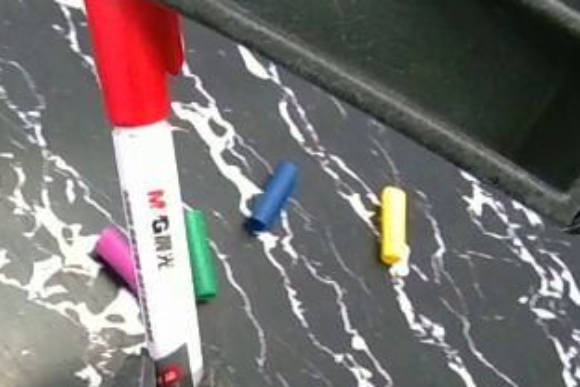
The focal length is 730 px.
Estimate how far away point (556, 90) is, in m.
0.111
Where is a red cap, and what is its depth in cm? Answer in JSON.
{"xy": [132, 30], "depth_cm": 11.1}
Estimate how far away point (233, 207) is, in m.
0.366
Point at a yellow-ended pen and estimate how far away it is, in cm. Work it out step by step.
Location: (393, 213)
Endpoints: (394, 186), (394, 263)
Span in pixels = 263 - 186 = 77 px
Real span ≈ 4.4 cm
Depth = focal length * real span / span in pixels = 730 * 4.4 / 77 = 41.7 cm
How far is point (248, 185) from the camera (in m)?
0.374
